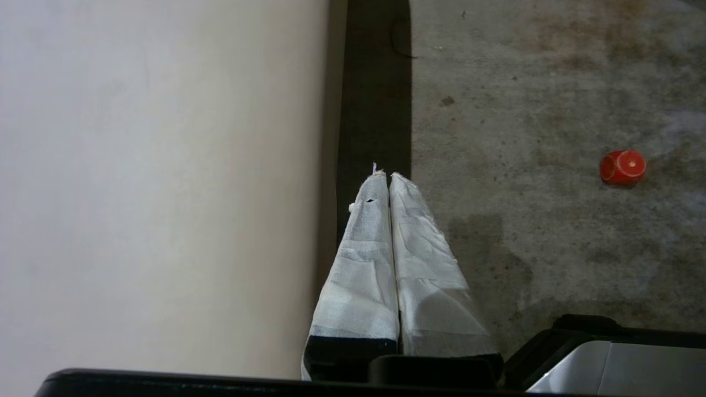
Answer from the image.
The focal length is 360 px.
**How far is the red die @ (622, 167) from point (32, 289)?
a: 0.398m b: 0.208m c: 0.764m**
c

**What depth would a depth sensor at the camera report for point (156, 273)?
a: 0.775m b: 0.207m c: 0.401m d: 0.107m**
b

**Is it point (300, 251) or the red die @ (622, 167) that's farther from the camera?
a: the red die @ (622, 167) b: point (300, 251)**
a

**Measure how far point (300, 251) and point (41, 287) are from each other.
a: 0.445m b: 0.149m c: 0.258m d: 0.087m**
b

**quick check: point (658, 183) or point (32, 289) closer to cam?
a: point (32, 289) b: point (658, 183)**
a

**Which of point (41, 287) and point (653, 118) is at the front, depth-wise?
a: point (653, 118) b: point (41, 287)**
b

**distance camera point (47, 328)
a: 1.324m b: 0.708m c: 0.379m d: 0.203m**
d

